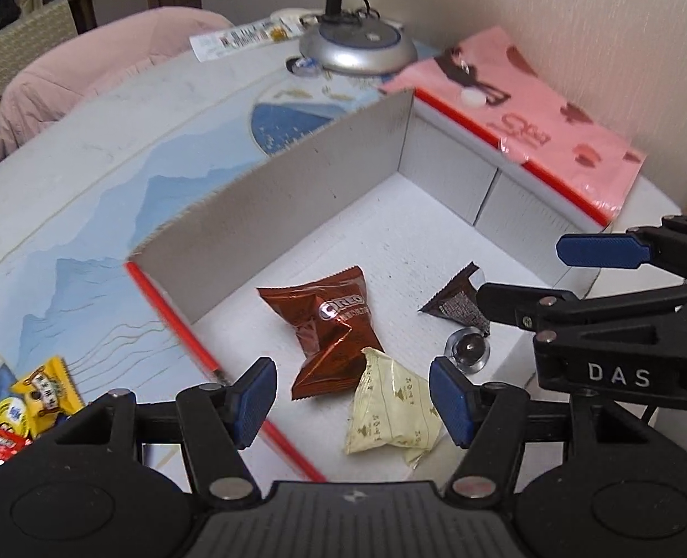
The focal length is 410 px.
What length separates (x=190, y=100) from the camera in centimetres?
48.7

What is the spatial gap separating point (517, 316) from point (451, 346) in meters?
0.161

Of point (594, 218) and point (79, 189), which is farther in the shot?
point (79, 189)

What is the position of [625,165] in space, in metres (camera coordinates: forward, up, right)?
(0.437, 0.147, 0.368)

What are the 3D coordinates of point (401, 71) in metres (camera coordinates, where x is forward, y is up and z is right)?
(0.547, 0.302, 0.082)

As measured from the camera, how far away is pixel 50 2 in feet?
3.773

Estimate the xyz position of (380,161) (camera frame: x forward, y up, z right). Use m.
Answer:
(0.383, 0.112, 0.034)

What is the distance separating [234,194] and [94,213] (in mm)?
219

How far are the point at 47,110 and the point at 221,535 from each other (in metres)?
0.784

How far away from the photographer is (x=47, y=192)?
389mm

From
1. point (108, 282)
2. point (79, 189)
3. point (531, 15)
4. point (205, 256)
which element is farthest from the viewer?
point (531, 15)

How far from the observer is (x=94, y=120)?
0.459 metres

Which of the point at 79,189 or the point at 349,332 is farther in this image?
the point at 79,189

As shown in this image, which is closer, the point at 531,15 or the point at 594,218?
the point at 594,218

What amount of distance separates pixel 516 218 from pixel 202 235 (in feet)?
0.857

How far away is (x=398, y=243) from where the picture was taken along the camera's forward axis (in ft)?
1.241

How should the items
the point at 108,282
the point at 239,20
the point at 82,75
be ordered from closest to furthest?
1. the point at 108,282
2. the point at 82,75
3. the point at 239,20

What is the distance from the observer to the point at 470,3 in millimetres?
546

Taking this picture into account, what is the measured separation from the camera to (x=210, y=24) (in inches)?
23.24

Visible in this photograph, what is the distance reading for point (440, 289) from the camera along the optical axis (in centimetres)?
32.4

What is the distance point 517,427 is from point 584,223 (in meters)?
0.274

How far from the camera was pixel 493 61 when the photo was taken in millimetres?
547

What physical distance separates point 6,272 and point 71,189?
0.122m
